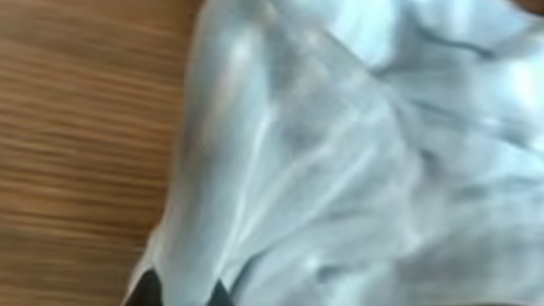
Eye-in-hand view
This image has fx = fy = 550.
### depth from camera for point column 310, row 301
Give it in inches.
6.8 in

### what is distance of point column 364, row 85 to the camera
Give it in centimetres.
15.6 cm

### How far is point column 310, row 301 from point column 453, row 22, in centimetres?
9.2 cm

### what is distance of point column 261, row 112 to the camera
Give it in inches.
5.6 in

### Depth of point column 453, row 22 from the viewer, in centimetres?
16.5 cm

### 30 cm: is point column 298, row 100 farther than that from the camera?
No

